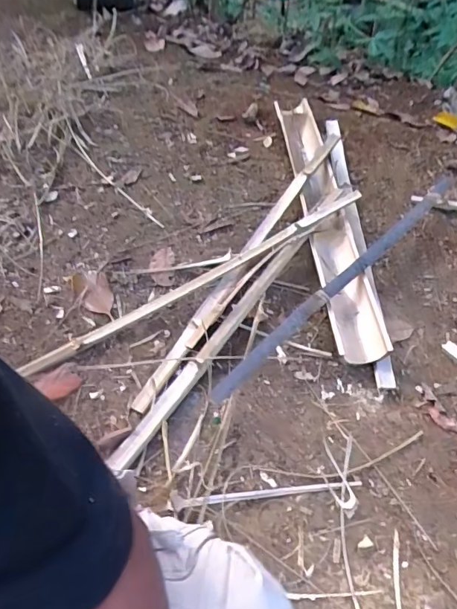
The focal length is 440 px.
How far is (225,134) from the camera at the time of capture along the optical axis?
1.323 meters

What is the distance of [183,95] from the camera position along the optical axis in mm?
1449

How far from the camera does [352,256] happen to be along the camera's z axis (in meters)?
1.049

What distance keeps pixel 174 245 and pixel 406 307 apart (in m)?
0.543

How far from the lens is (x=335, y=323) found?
0.870 metres

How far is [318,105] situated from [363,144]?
0.896 feet

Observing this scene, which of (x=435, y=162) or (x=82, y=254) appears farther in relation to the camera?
(x=435, y=162)

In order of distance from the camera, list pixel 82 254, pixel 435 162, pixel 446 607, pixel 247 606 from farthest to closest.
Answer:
pixel 435 162
pixel 82 254
pixel 446 607
pixel 247 606

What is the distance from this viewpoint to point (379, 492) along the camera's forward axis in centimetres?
73.2

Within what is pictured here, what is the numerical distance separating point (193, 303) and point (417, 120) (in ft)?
3.350

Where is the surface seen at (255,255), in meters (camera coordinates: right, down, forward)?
(0.059, -0.107, 0.955)

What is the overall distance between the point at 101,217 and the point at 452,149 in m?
1.045

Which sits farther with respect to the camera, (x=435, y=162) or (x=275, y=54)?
(x=275, y=54)

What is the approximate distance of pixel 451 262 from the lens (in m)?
1.031

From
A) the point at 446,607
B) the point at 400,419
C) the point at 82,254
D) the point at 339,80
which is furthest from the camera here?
the point at 339,80

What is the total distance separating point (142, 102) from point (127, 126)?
0.141 metres

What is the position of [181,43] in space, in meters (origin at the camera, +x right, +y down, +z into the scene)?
(-0.187, -1.052, 1.765)

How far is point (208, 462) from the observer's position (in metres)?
0.747

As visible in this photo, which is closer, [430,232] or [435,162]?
[430,232]

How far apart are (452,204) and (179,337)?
31.68 inches

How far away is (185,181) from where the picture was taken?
118.1cm

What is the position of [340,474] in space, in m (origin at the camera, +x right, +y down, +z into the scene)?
(0.189, 0.287, 0.742)

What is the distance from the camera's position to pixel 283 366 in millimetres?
861
